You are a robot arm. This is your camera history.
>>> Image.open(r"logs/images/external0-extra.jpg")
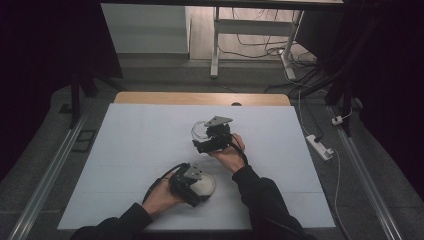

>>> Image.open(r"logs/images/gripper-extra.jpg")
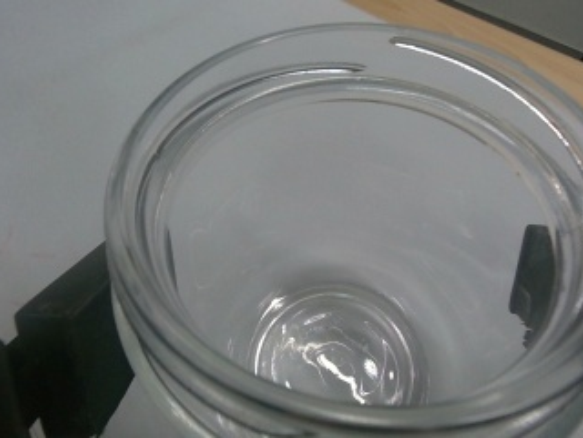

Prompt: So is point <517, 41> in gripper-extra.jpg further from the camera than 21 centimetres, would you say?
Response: Yep

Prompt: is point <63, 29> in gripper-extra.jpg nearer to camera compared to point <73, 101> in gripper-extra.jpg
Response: Nope

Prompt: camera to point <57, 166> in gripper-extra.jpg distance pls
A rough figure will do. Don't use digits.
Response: Twenty centimetres

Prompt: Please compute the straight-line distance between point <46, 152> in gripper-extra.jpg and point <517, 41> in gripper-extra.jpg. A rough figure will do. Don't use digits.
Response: Thirty-three centimetres

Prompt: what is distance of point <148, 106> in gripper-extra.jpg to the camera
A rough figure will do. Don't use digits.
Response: Twenty-two centimetres

